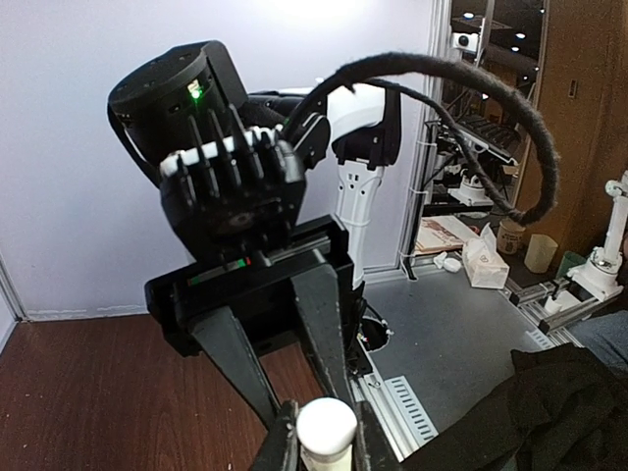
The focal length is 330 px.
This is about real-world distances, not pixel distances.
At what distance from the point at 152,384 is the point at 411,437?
43.4cm

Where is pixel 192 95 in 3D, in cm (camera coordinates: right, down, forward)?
(-6.4, -7.4, 14.3)

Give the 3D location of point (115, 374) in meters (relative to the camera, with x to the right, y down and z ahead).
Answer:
(-0.377, 0.234, 0.487)

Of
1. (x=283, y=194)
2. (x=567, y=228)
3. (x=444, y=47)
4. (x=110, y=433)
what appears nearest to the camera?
(x=283, y=194)

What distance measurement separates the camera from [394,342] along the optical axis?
611 mm

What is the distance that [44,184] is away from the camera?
49.6 centimetres

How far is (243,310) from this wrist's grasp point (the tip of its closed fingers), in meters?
0.06

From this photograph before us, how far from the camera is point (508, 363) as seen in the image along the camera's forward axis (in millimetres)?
553

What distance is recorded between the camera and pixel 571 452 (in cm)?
32.4

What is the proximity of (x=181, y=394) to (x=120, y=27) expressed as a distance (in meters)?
0.65

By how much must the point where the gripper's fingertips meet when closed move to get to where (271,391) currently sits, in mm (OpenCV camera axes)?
(-21, 4, 28)

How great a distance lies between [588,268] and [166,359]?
107.0 centimetres

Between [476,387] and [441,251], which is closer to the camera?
[476,387]

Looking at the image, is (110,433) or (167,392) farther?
(167,392)

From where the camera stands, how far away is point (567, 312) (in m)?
0.65

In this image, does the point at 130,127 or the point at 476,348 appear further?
the point at 476,348

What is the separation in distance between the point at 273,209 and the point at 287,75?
554mm

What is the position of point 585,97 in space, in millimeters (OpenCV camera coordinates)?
(1975, -1112, 1770)

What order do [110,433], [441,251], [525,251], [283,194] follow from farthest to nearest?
[525,251] > [441,251] > [110,433] > [283,194]

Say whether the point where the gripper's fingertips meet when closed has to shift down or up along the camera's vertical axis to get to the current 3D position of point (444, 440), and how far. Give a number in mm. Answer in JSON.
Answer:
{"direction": "down", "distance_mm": 209}

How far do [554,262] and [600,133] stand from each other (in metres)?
1.10

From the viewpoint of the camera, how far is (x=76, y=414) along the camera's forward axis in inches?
15.53

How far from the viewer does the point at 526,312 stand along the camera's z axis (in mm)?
689

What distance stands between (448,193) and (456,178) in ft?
0.25

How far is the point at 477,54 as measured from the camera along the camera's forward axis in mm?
556

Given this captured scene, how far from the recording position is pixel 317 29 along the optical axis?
0.52m

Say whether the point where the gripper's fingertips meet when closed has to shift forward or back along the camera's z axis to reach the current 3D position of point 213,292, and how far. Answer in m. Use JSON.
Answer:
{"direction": "forward", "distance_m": 0.039}
